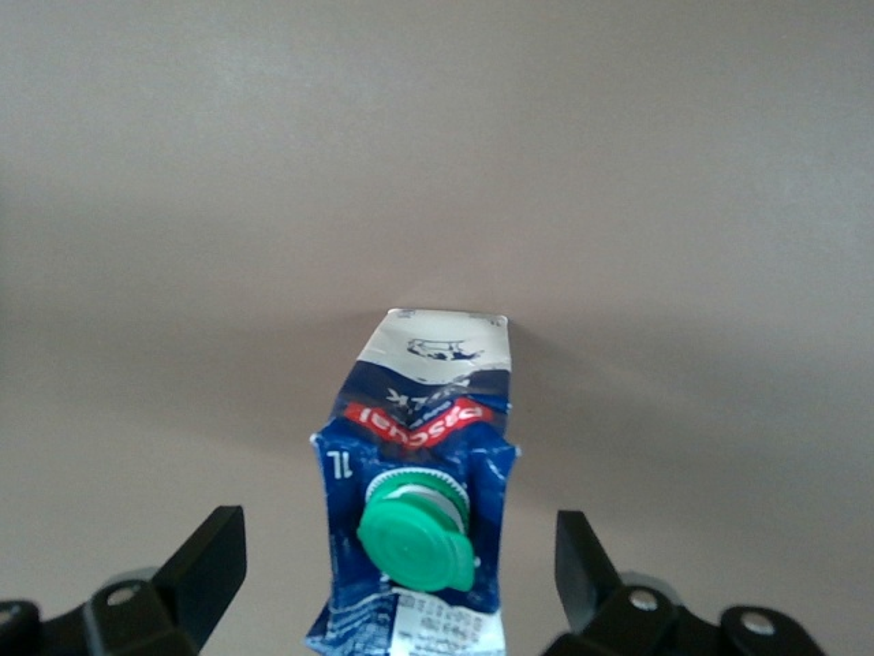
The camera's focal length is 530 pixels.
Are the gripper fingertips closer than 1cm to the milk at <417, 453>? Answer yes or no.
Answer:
No
